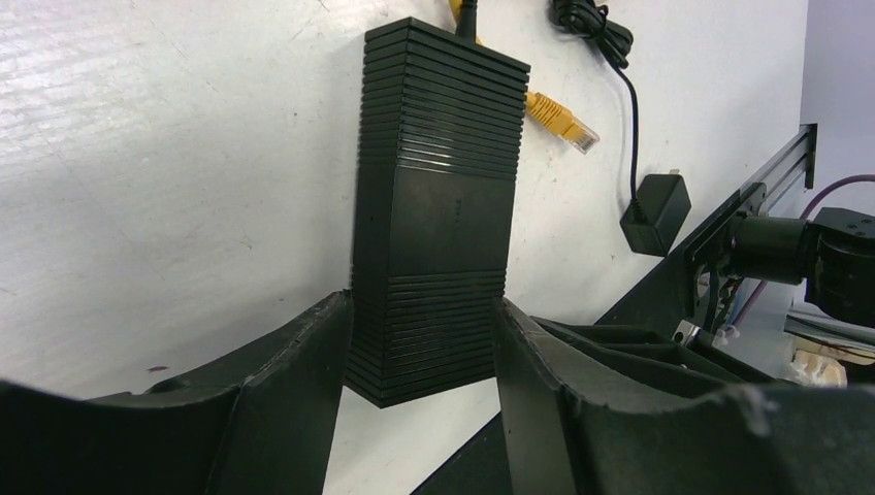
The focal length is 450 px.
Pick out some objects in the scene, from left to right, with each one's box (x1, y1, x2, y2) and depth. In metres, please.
- yellow ethernet cable: [448, 0, 599, 154], 0.230 m
- black power adapter: [620, 173, 691, 257], 0.297 m

